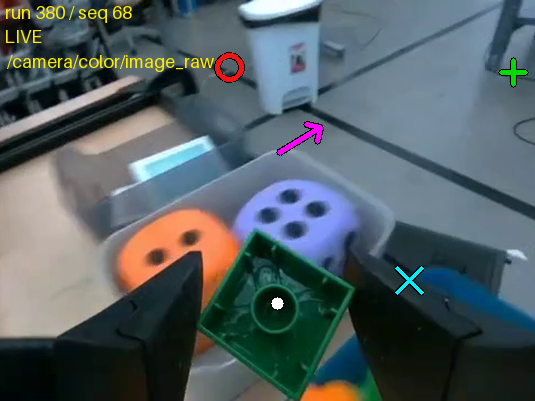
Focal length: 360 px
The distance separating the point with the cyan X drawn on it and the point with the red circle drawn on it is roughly 9.9 ft.
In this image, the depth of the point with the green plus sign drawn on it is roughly 7.4 ft.
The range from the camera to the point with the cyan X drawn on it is 0.3 ft.
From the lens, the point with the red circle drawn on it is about 9.4 ft away.
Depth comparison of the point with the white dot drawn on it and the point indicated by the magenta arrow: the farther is the point indicated by the magenta arrow.
